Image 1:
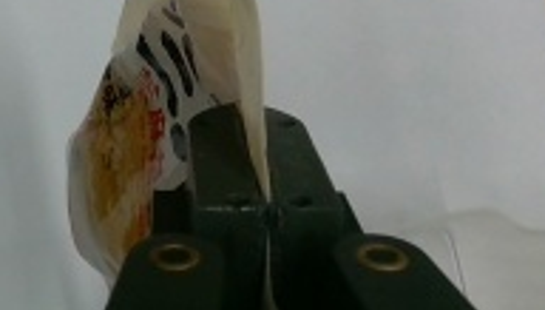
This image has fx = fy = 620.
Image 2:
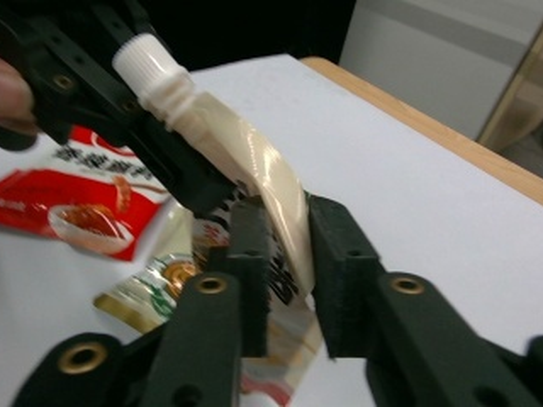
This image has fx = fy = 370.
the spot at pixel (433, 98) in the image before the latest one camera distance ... 41.7cm.
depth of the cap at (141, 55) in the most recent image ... 12.0cm.
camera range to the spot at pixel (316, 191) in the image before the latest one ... 8.8cm.
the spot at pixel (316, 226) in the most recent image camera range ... 9.4cm.
